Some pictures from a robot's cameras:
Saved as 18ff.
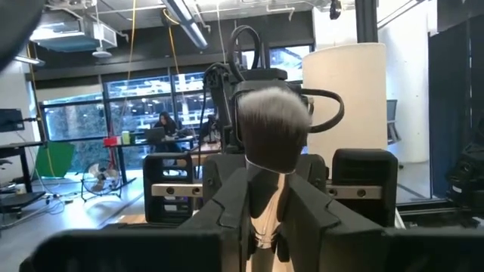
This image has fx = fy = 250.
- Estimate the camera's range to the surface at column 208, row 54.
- 4.43 m.
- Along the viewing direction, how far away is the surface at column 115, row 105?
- 4.57 m.
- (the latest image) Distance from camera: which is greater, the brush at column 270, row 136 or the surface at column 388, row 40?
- The surface at column 388, row 40.
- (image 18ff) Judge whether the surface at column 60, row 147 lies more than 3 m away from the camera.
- Yes.
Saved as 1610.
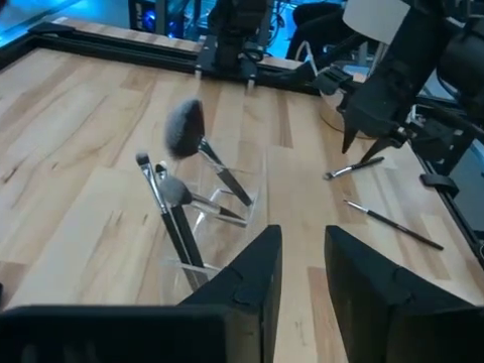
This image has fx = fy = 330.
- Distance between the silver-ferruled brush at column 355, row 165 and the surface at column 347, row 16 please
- 0.25 m.
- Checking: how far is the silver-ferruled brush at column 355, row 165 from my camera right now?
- 0.51 m.
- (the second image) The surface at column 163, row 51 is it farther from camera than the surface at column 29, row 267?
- Yes.
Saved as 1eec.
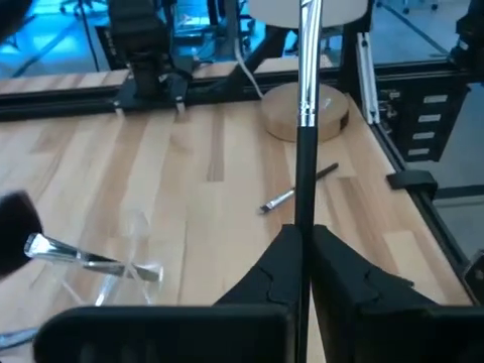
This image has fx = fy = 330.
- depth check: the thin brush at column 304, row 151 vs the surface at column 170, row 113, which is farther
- The surface at column 170, row 113.
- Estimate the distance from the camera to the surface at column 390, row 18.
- 3.33 m.
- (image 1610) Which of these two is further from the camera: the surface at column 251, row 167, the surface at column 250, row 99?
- The surface at column 250, row 99.
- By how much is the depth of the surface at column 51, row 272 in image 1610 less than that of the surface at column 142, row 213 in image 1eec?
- 0.10 m.
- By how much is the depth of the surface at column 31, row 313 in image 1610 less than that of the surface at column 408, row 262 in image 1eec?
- 0.29 m.
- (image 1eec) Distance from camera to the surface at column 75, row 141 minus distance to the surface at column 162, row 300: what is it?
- 0.24 m.
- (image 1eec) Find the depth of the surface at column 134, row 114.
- 0.62 m.
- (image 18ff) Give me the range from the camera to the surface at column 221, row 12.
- 4.07 m.
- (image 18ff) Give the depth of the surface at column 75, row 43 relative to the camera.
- 4.03 m.
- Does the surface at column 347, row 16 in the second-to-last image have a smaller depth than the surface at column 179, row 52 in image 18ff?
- Yes.
